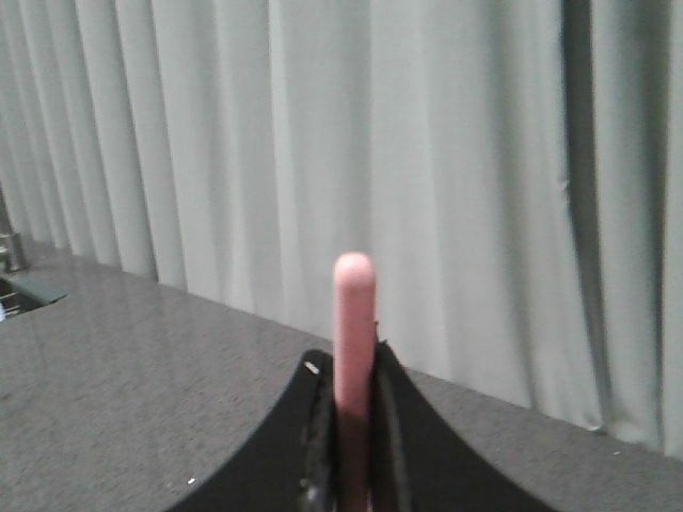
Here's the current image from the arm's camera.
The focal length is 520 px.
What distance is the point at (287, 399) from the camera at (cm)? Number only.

9.1

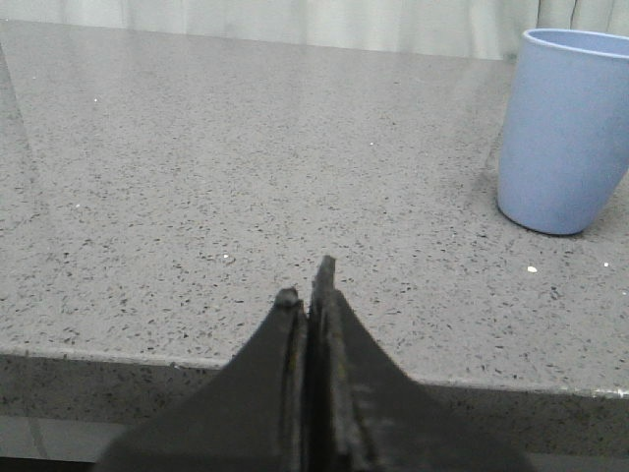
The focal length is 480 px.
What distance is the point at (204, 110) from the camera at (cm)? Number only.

44.1

